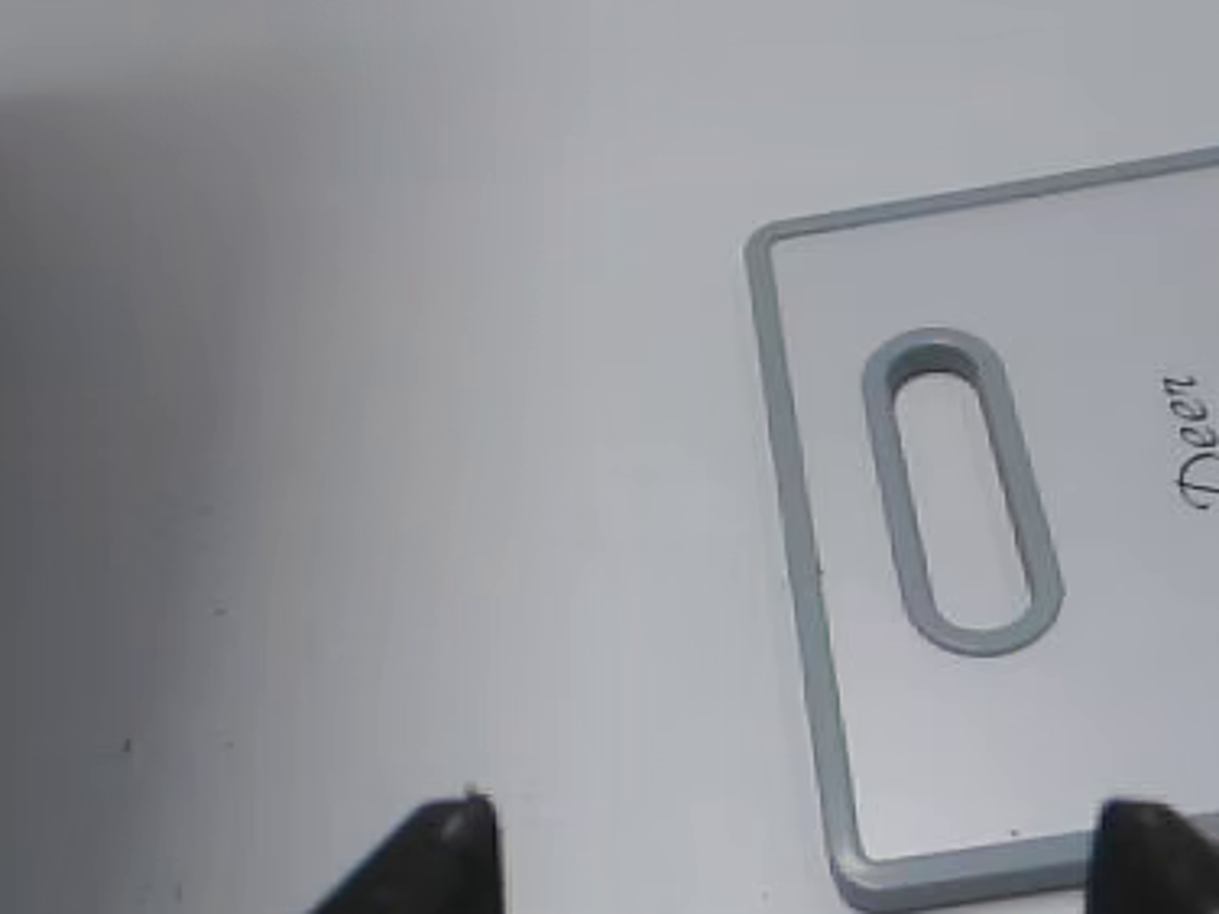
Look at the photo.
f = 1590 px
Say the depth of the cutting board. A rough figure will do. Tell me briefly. About 40 centimeters.
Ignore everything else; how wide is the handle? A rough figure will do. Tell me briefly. It's about 4 centimeters across.
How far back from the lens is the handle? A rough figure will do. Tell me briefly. Close to 45 centimeters.
